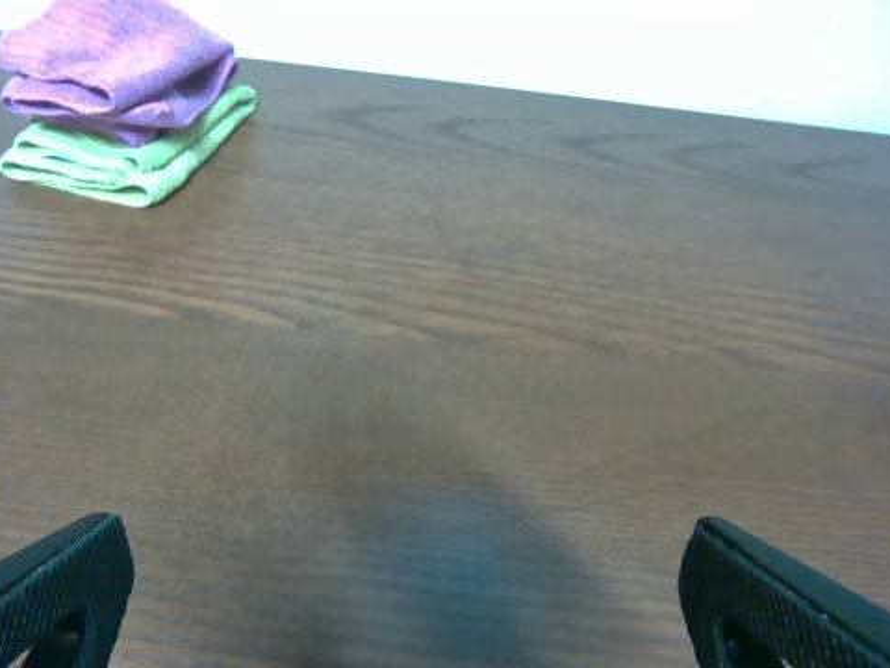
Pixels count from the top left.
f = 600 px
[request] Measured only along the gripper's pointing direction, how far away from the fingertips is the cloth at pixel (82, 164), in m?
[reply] 0.315 meters
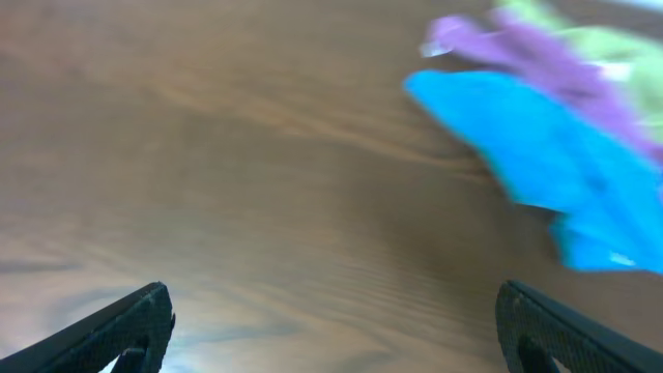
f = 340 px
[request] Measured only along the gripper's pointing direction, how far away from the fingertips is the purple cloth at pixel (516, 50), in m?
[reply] 0.329 meters
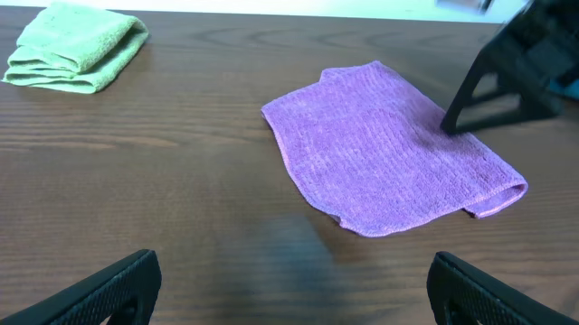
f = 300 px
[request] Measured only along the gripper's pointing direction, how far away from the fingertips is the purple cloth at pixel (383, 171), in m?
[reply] 0.198 meters
